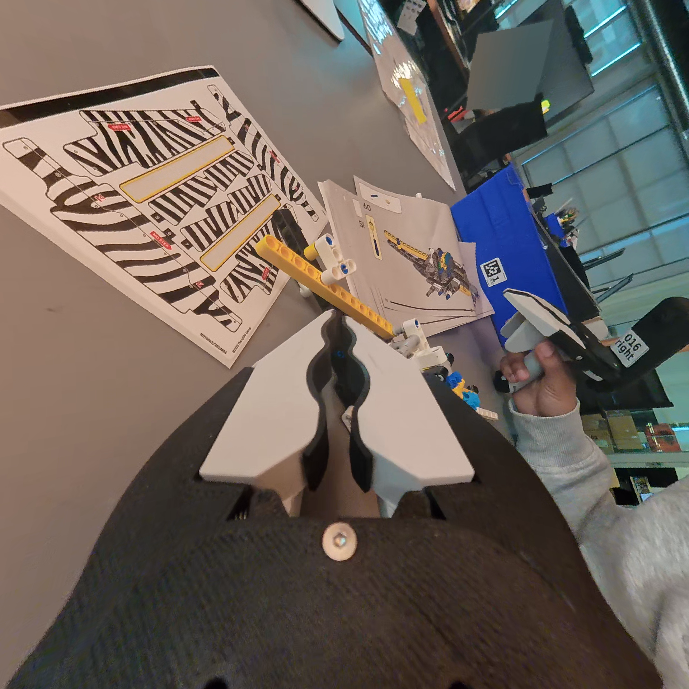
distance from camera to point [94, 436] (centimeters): 8.6
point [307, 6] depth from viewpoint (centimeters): 27.8
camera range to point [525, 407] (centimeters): 37.5
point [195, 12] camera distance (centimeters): 16.7
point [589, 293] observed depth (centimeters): 45.9
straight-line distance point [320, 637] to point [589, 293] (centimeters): 58.7
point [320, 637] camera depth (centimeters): 4.0
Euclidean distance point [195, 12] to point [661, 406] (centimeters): 263.9
